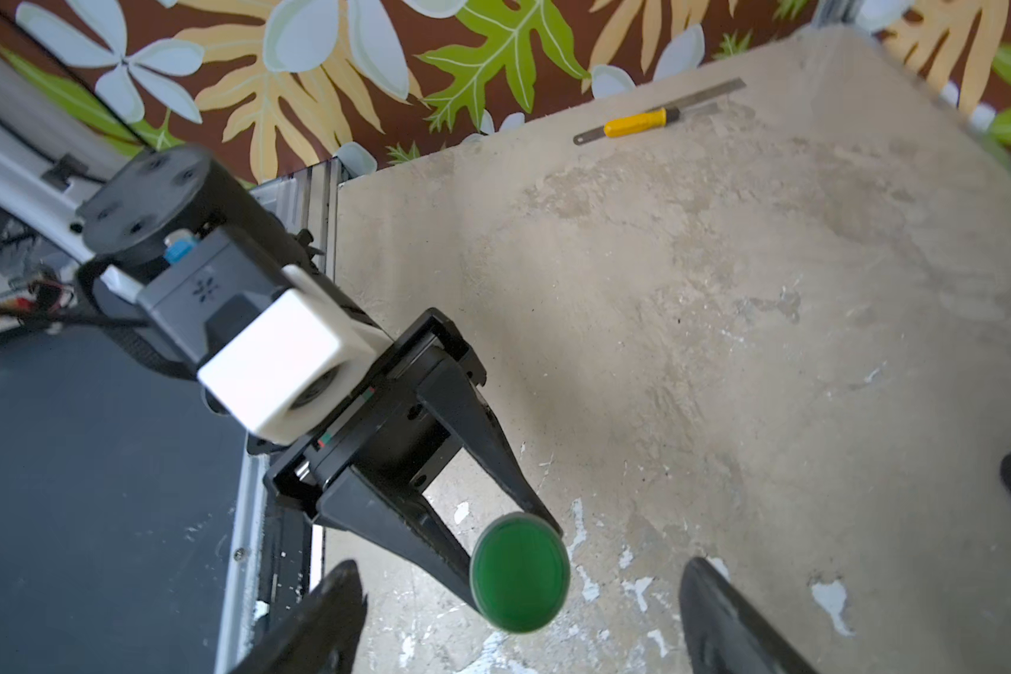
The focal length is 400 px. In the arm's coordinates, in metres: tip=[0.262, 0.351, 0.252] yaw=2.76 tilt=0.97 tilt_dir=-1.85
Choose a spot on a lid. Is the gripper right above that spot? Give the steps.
Lid: at (520, 581)
Where the gripper would land: (538, 585)
Offset right in the picture ≈ -0.006 m
Offset up in the picture ≈ 0.001 m
Picture right, in the arm's axes = (cos(yaw), sin(yaw)) = (cos(2.76), sin(2.76)) = (-0.928, 0.372)
Picture up, in the arm's axes = (-sin(yaw), cos(yaw)) = (-0.372, -0.928)
Move = offset right × picture right + offset up × picture up = -0.006 × (-0.928, 0.372) + 0.001 × (-0.372, -0.928) = (0.005, -0.003) m
New position = tip + move = (0.262, 0.351) + (0.005, -0.003) = (0.267, 0.348) m
Distance to move = √(0.005² + (-0.003)²) = 0.006 m
Lined up (within 0.02 m)? 0.006 < 0.02, so yes
